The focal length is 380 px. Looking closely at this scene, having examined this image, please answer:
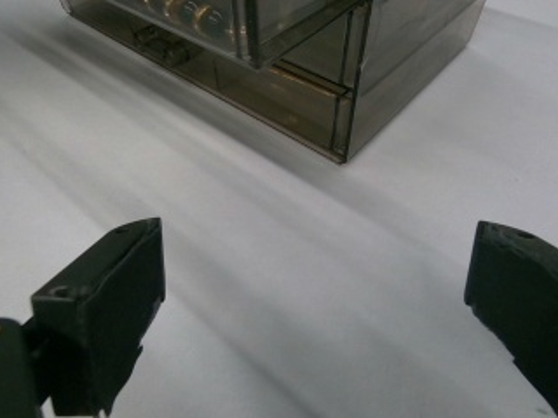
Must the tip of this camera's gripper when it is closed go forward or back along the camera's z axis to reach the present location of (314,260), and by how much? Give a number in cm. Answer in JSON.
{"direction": "forward", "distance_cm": 2.9}

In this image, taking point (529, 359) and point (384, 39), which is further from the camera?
point (384, 39)

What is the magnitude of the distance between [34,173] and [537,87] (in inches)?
10.13

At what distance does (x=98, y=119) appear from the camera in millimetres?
194

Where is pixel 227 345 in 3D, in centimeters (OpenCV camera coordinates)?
(-1.7, 4.5, 12.3)

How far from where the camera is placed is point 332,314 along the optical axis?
0.423 ft

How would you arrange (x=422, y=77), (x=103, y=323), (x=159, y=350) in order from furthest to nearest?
1. (x=422, y=77)
2. (x=159, y=350)
3. (x=103, y=323)

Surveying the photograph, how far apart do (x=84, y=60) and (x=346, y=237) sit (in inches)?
7.66

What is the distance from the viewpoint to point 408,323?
126 millimetres

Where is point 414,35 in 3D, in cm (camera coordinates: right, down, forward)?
(5.6, -7.2, 15.6)

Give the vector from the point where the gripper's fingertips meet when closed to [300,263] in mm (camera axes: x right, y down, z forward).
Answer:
(0, 14, 28)

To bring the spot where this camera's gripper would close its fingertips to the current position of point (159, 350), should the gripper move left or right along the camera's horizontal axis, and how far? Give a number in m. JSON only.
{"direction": "left", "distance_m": 0.047}

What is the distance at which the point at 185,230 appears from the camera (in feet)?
0.49

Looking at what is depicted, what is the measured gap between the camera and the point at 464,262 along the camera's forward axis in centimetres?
14.0

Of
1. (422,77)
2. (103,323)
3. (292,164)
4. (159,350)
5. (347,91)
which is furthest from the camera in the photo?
(422,77)

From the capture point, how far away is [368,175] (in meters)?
0.17

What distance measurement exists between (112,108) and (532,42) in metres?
0.25

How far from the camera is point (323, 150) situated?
17.1 cm

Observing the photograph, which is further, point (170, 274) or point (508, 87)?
point (508, 87)

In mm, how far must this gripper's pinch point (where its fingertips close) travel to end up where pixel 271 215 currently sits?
44

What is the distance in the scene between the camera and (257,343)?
0.12 meters

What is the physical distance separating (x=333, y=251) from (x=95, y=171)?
114mm

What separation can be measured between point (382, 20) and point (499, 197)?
8.8 cm

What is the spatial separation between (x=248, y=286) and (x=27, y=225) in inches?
3.83

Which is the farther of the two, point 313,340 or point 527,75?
point 527,75

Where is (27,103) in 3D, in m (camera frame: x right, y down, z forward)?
(-0.138, -0.058, 0.205)

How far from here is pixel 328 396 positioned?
0.372 ft
